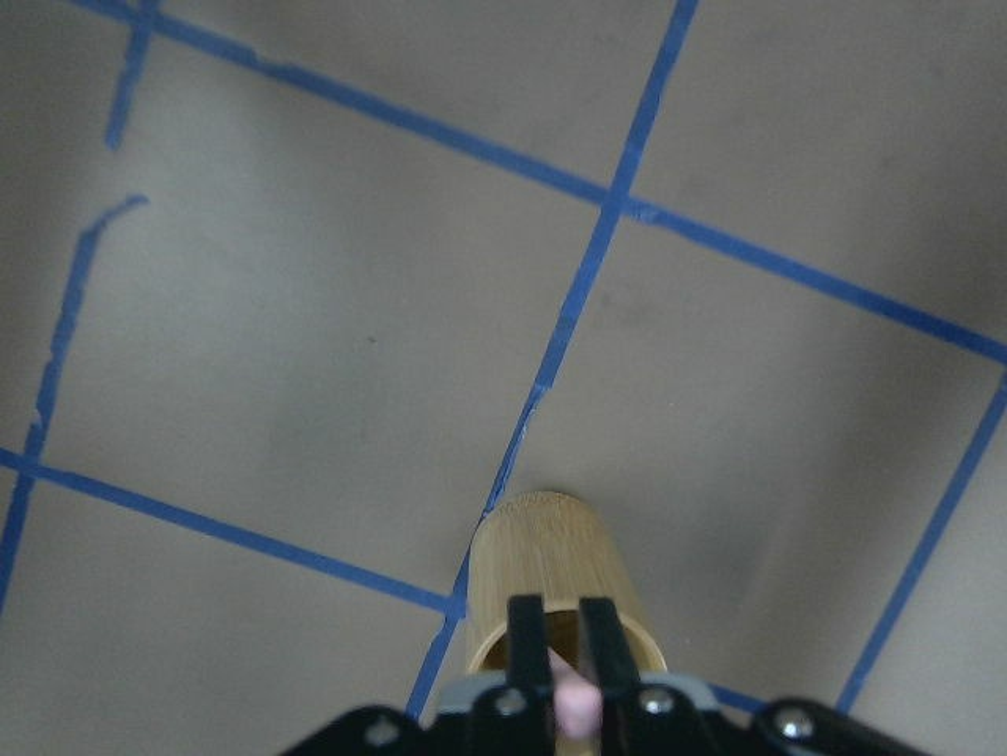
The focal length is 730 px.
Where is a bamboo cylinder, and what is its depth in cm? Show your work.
Location: (543, 542)
Edges: (469, 583), (630, 580)
Span in pixels = √((630 − 469)² + (583 − 580)²) = 161 px
Actual span ≈ 7.5 cm
Distance = focal length × actual span / span in pixels = 730 × 7.5 / 161 = 34.0 cm
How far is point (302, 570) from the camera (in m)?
0.409
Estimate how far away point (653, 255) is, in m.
0.379
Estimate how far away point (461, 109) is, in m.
0.363
